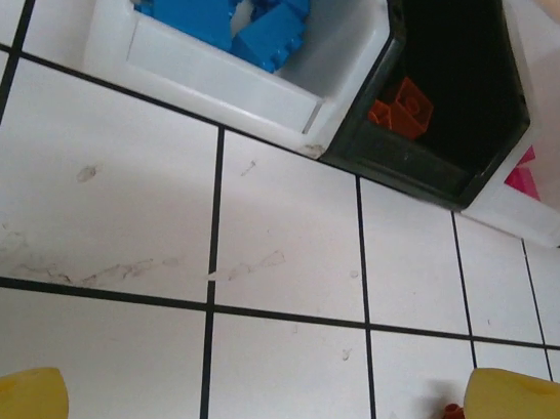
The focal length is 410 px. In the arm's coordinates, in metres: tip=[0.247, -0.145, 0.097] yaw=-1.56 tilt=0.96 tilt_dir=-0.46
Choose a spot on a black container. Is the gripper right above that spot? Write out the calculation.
Black container: pixel (452, 50)
Where the gripper would land: (145, 389)
Error right in the image ≈ 0.188 m
Error up in the image ≈ 0.233 m
Image right, in the arm's axes = (cos(yaw), sin(yaw)) = (cos(-1.56), sin(-1.56)) = (0.011, -1.000)
Image up, in the arm's axes = (-sin(yaw), cos(yaw)) = (1.000, 0.011)
Move = error right × image right + error up × image up = 0.188 × (0.011, -1.000) + 0.233 × (1.000, 0.011) = (0.235, -0.185) m
Goal = tip + move = (0.247, -0.145) + (0.235, -0.185) = (0.482, -0.330) m
Distance to move = √(0.235² + (-0.185)²) = 0.299 m
Lined up (within 0.02 m)? 0.299 ≥ 0.02, so no
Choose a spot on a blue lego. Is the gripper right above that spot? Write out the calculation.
Blue lego: pixel (266, 43)
Where the gripper would land: (145, 389)
Error right in the image ≈ 0.035 m
Error up in the image ≈ 0.169 m
Image right, in the arm's axes = (cos(yaw), sin(yaw)) = (cos(-1.56), sin(-1.56)) = (0.011, -1.000)
Image up, in the arm's axes = (-sin(yaw), cos(yaw)) = (1.000, 0.011)
Move = error right × image right + error up × image up = 0.035 × (0.011, -1.000) + 0.169 × (1.000, 0.011) = (0.169, -0.033) m
Goal = tip + move = (0.247, -0.145) + (0.169, -0.033) = (0.416, -0.178) m
Distance to move = √(0.169² + (-0.033)²) = 0.172 m
Lined up (within 0.02 m)? 0.172 ≥ 0.02, so no
